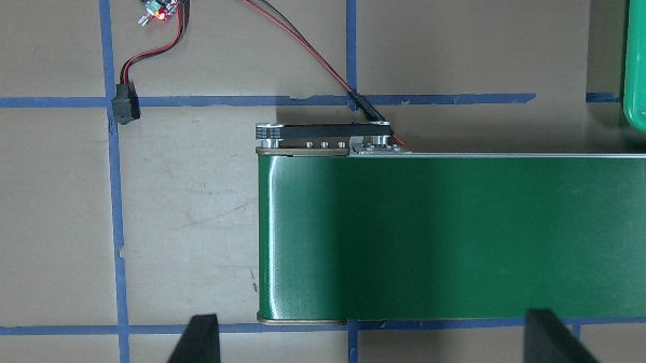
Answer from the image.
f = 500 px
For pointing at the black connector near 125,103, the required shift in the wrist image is up.
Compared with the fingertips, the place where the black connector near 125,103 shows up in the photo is higher.
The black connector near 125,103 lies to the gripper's left.
